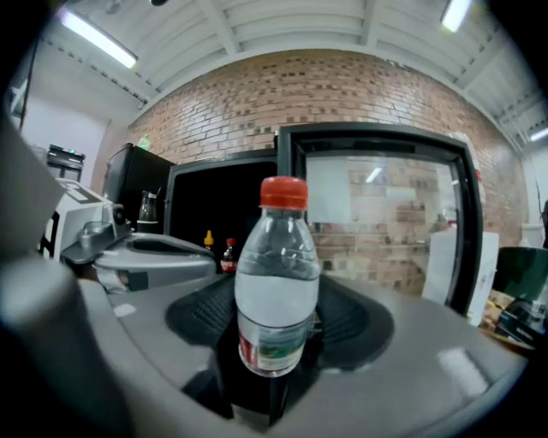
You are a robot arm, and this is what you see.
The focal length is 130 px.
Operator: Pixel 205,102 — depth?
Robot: The depth of pixel 205,102 is 31.9 inches.
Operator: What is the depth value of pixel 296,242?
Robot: From the lens, pixel 296,242 is about 2.8 inches away.
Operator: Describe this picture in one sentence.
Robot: A wide-angle view shows a red-capped plastic bottle in front of a gripper, with a black-framed panel, various equipment and a brick wall behind it under a white ceiling.
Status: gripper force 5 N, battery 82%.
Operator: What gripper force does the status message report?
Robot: The reported gripper force is 5 N.
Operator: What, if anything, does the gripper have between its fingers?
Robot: The gripper appears to be holding a clear plastic bottle with a red cap.
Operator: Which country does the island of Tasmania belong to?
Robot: Australia
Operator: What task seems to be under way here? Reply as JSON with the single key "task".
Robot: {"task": "picking up or moving a plastic bottle"}
